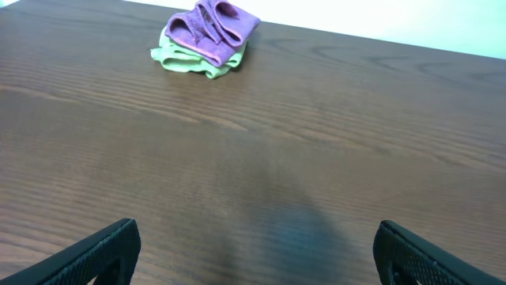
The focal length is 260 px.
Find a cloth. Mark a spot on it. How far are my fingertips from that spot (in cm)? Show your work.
Where the fingertips would meet: pixel (252, 234), depth ~ 9.5 cm
Cloth: pixel (211, 30), depth ~ 37.2 cm
Forward = object depth - fingertip depth = 37.2 - 9.5 = 27.7 cm
Right of the fingertips ~ -6.3 cm
Down from the fingertips ~ -19.7 cm
Distance = sqrt(forward**2 + right**2 + down**2) = sqrt(27.7**2 + (-6.3)**2 + (-19.7)**2) = 34.6 cm
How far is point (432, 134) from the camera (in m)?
0.350
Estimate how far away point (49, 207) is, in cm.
23.1
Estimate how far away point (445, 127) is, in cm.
36.6
